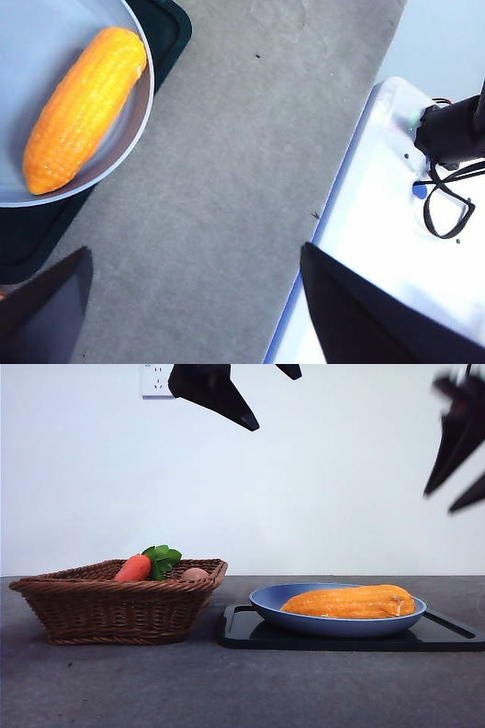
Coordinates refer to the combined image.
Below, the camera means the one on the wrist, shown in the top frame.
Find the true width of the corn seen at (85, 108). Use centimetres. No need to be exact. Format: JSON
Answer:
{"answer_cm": 5}
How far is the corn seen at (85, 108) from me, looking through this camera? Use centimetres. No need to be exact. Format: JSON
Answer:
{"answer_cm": 29}
